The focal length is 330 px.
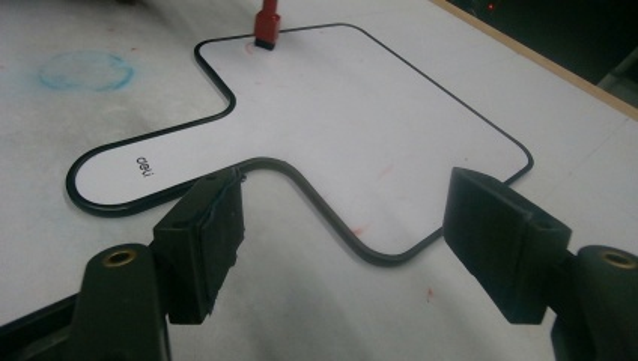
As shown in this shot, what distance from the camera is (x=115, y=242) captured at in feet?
0.42

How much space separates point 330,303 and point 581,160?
0.744 feet

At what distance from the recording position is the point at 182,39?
0.779 feet

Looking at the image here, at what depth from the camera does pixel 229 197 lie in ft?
0.28

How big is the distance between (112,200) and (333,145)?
11.2 centimetres

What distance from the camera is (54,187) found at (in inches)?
5.51

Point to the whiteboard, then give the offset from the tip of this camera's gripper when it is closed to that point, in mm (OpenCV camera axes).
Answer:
(361, 113), offset (20, -50, 102)

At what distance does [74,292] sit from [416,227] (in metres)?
0.14

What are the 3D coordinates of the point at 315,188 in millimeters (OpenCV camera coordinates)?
(-2, 4, 163)

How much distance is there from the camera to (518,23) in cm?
148.0

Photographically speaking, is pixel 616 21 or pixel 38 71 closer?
pixel 38 71

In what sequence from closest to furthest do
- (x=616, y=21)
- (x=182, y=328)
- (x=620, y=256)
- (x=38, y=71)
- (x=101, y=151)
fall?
(x=620, y=256) → (x=182, y=328) → (x=101, y=151) → (x=38, y=71) → (x=616, y=21)

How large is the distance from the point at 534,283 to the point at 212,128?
15.8 centimetres

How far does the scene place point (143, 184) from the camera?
0.475 feet

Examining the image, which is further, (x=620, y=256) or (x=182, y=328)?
(x=182, y=328)

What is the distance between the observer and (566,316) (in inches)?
2.45

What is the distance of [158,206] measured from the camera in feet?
0.47

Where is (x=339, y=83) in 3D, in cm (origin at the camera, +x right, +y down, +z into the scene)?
(1.5, -6.9, 23.4)
